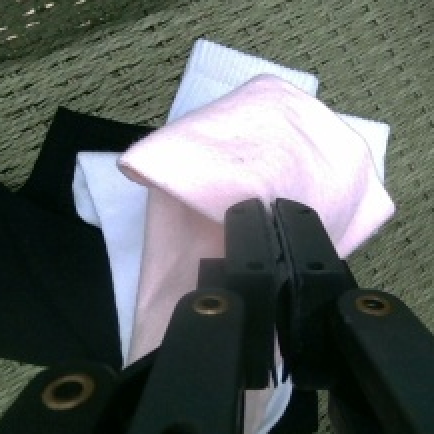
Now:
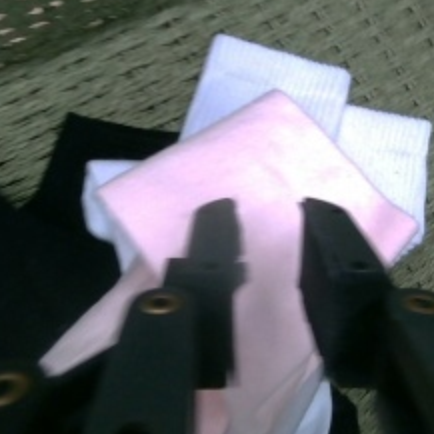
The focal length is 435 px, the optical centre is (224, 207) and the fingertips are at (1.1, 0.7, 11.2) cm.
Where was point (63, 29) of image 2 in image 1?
[55, 28]
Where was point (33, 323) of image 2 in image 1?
[25, 298]
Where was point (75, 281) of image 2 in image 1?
[64, 260]
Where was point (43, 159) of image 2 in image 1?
[34, 149]
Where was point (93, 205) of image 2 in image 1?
[81, 192]
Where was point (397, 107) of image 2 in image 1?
[359, 110]
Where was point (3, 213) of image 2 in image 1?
out of view
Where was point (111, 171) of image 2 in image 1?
[97, 162]
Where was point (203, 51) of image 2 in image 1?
[185, 53]
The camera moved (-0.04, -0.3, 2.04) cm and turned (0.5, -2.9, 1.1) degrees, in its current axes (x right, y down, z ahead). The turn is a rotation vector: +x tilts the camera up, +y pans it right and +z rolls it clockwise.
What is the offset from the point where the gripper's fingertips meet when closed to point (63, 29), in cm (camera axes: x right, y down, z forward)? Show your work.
In image 1: (55, 28)
Lens distortion: small
Without the rotation = (55, 28) rotated by (-0.5, 2.9, -1.1) degrees = (77, 39)
Parallax in x = 77 - 63 = 14 px
Pixels from centre = 77 - 224 = -147 px
Depth = (focal length × move right - pixels from centre × move ahead) / parallax = (435 × (-0.04) - (-147) × 2.04) / 14 = (-17.4 - (-299.88)) / 14 = 282.48 / 14 = 20.2 cm
Right of the camera ≈ -7.6 cm
Down from the camera ≈ -8.4 cm
From the fingertips = (right, down, depth) - fingertips = (-7.6, -8.4, 20.2) - (1.1, 0.7, 11.2) = (-8.7, -9.1, 9.0) cm
Between the fingers? no
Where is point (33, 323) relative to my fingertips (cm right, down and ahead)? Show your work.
In image 1: (25, 298)
Lens distortion: small
Without the rotation = (25, 298) rotated by (-0.5, 2.9, -1.1) degrees = (52, 304)
Parallax in x = 52 - 33 = 19 px
Pixels from centre = 52 - 224 = -172 px
Depth = (focal length × move right - pixels from centre × move ahead) / parallax = (435 × (-0.04) - (-172) × 2.04) / 19 = (-17.4 - (-350.88)) / 19 = 333.48 / 19 = 17.6 cm
Right of the camera = (x - centre x) × depth / focal length = (33 - 224) × 17.6 / 435 = -7.7 cm
Down from the camera = (y - centre y) × depth / focal length = (323 - 207) × 17.6 / 435 = 4.7 cm
From the fingertips = (right, down, depth) - fingertips = (-7.7, 4.7, 17.6) - (1.1, 0.7, 11.2) = (-8.8, 4.0, 6.4) cm
Between the fingers? no
